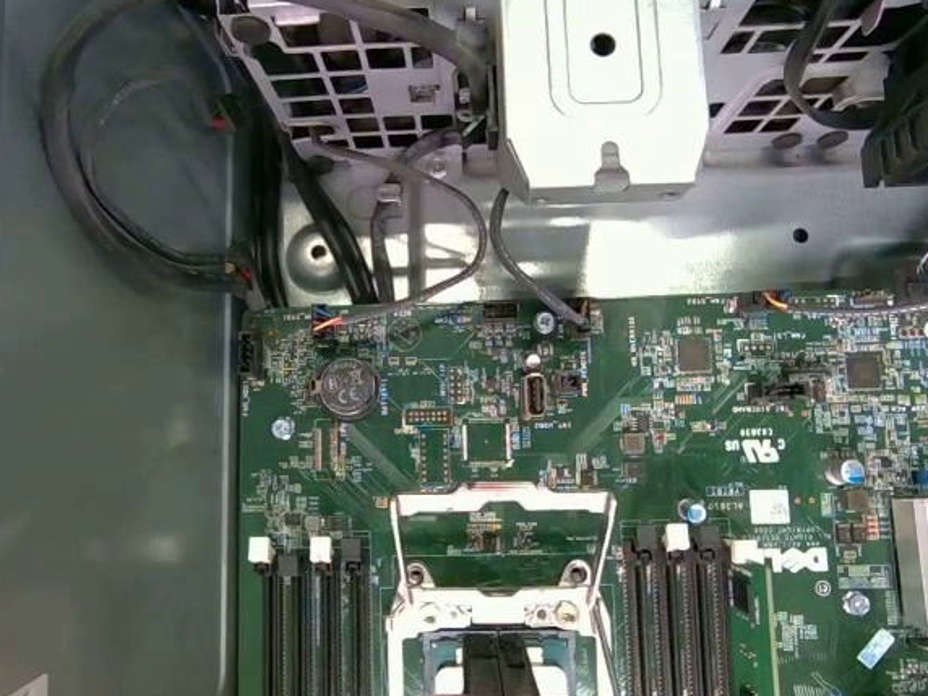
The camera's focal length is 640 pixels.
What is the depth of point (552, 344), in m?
0.229
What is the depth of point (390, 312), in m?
0.234
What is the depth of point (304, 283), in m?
0.253
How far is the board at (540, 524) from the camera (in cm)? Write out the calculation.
True size ≈ 22.5 cm
Endpoints: (240, 524), (891, 524)
Size in pixels = 891 - 240 = 651 px
Depth = focal length · true size / size in pixels = 640 · 22.5 / 651 = 22.1 cm
